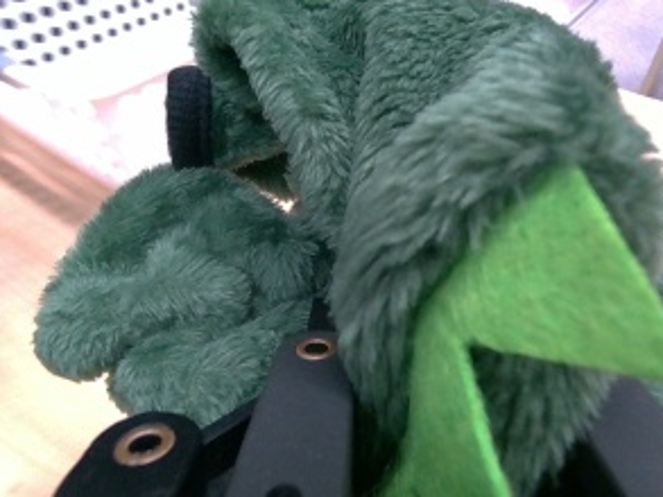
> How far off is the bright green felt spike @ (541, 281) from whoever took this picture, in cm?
5.2 centimetres.
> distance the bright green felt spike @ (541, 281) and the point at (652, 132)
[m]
0.384 metres.
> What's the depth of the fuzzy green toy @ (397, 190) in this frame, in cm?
6.1 centimetres.
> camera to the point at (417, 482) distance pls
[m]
0.061 metres.
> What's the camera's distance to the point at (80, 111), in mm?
272 millimetres.
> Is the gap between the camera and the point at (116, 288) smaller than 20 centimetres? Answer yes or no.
Yes.
